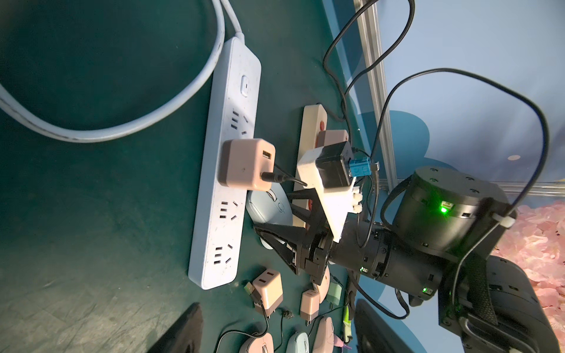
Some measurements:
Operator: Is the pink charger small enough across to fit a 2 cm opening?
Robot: no
